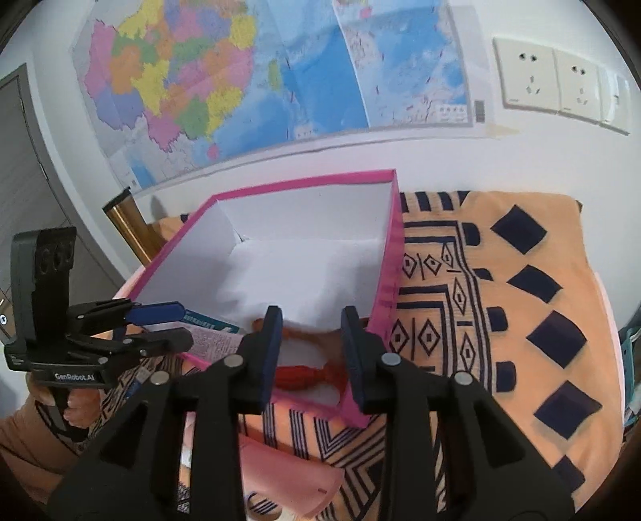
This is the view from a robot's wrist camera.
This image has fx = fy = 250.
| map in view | yes |
